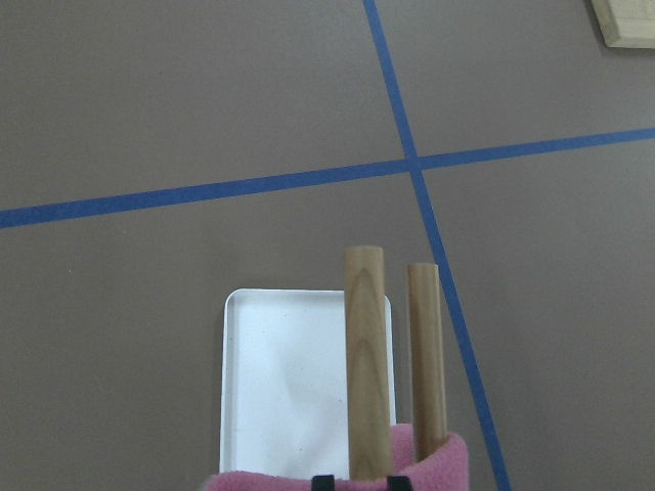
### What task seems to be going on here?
The gripper seems to be working over a table near a flat rectangular item, but the exact task isn't clear.

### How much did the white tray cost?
Can't tell from a photo.

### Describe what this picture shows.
A grey-brown surface with crossing blue lines holds a white rectangular tray, with two wooden rods and some pink material in front of it and part of a pale wooden object at the top right corner.

### depth of the flat white rectangular tray seen at column 275, row 389
Answer in a sentence.
The flat white rectangular tray seen at column 275, row 389 has a depth from the camera of 28.5 centimetres.

### What is the depth value of point column 513, row 189? Answer in a sentence.
By my estimate, point column 513, row 189 is 37.1 centimetres from the camera.

### If I'm looking through this camera, how far away is point column 467, row 210? Answer in a sentence.
The range from the camera to point column 467, row 210 is 35.4 centimetres.

